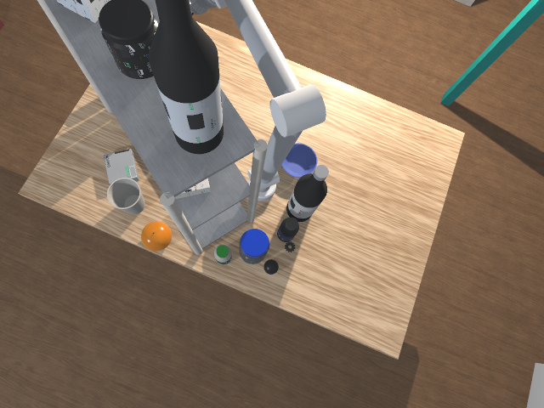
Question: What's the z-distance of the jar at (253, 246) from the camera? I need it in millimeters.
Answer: The jar at (253, 246) is at a depth of 934 mm.

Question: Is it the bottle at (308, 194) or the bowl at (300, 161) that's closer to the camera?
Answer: Checking the bottle at (308, 194) against the bowl at (300, 161), the one with less depth is the bottle.

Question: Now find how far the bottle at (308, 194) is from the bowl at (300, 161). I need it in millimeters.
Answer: The bottle at (308, 194) lies at a distance from the bowl at (300, 161) of about 268 mm.

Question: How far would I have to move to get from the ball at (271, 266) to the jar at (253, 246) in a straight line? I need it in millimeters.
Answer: Measured in 3D, the distance from the ball at (271, 266) to the jar at (253, 246) is 107 mm.

